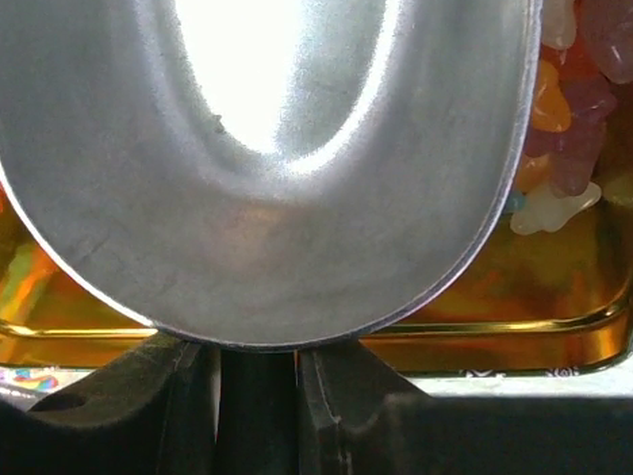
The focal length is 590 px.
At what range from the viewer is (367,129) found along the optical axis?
0.386ft

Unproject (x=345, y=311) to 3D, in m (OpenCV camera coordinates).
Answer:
(0.005, 0.013, 0.103)

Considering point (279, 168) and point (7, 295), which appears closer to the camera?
point (279, 168)

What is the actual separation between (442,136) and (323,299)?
0.119 feet

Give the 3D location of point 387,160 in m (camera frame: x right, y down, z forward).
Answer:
(0.014, -0.015, 0.114)

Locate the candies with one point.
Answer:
(567,96)

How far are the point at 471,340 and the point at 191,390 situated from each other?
0.287 ft

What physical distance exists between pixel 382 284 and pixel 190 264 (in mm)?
36

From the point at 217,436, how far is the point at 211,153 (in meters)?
0.055

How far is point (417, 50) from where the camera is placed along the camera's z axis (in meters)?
0.107

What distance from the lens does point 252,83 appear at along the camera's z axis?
0.117m

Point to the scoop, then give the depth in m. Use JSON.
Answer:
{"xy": [254, 123], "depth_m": 0.121}

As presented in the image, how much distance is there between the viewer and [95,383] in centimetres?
7.9

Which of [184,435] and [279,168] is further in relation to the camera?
[279,168]

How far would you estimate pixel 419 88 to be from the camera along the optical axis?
0.357 feet

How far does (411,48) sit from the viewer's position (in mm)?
108

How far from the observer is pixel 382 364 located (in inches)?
3.55

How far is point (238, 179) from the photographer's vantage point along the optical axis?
12.0 cm
